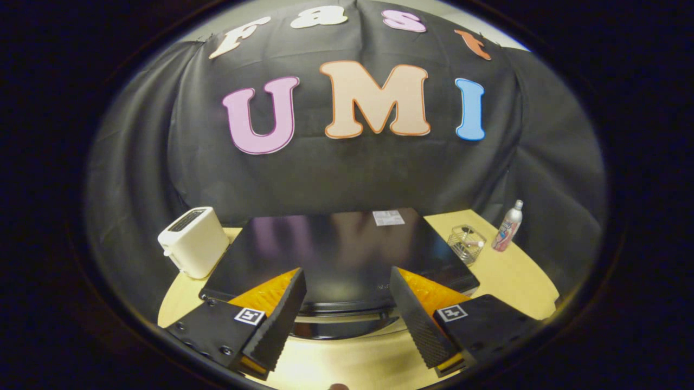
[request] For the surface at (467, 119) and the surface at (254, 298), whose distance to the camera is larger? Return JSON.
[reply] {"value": "surface at (467, 119)"}
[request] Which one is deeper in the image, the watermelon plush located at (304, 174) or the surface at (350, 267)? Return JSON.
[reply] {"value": null}
